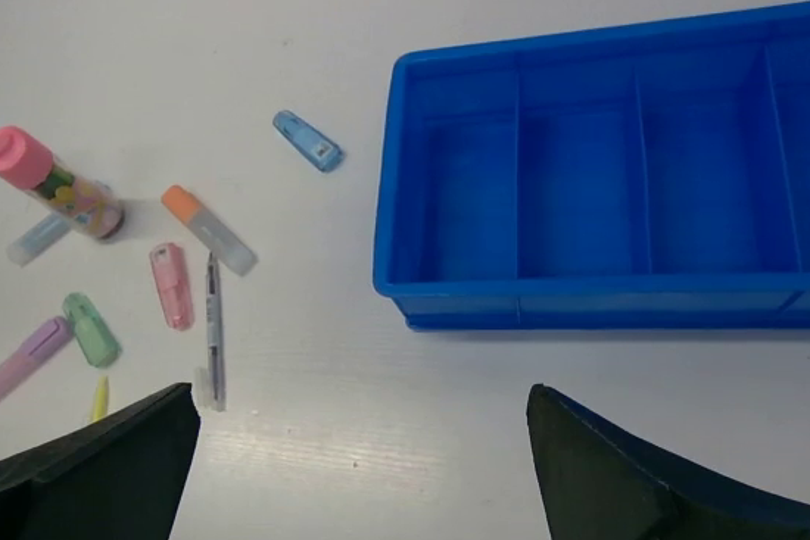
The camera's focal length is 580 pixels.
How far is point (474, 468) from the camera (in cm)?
40.7
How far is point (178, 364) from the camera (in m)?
0.494
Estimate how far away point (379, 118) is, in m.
0.524
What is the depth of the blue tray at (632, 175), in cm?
40.4
